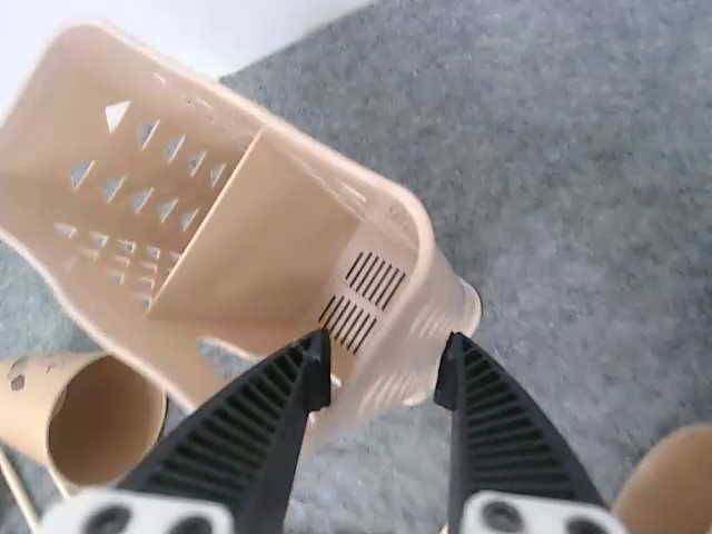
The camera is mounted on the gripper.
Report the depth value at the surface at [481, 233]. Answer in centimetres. 26.7 centimeters
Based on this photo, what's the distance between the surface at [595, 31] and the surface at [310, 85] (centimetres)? 16.6 centimeters
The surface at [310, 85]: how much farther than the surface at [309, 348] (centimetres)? 19.8 centimeters
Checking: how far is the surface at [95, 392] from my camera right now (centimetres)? 32.2 centimeters
